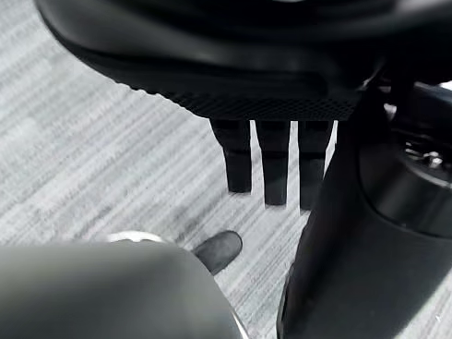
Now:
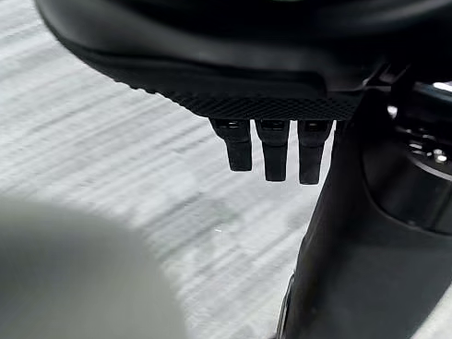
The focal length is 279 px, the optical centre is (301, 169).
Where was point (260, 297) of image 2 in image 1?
hidden
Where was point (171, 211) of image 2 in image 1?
hidden
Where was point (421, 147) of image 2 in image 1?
on the gripper
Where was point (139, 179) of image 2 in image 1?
hidden
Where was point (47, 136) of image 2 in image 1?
hidden
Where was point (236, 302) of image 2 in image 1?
hidden
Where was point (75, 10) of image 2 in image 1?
on the gripper
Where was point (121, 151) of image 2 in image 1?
hidden
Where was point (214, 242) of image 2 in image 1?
hidden
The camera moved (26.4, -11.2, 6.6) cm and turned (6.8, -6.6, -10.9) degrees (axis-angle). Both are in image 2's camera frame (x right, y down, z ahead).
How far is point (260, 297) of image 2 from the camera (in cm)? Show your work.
Same point in image 1: hidden, so can't triangulate
Depth ≈ 57.8 cm
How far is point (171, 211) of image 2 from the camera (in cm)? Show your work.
Same point in image 1: hidden, so can't triangulate
Depth ≈ 54.8 cm
